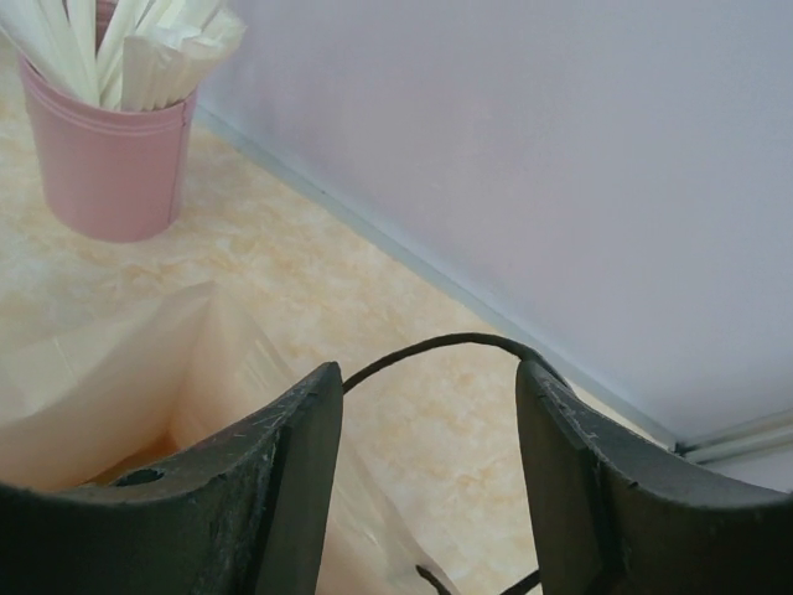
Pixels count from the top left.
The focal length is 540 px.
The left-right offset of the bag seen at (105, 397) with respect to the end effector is 13.1 cm to the left.
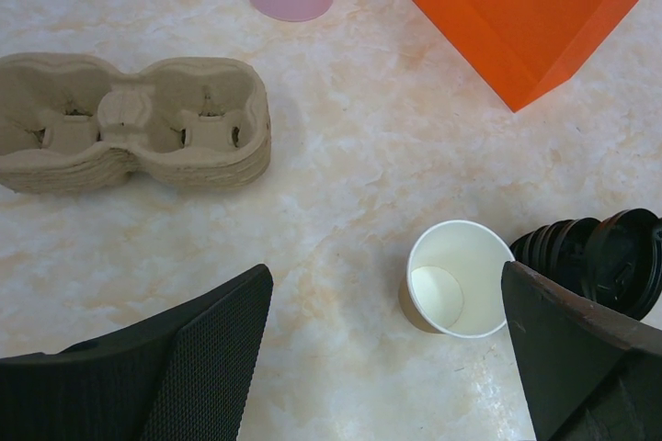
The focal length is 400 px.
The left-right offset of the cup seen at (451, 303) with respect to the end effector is 6.2 cm to the right.
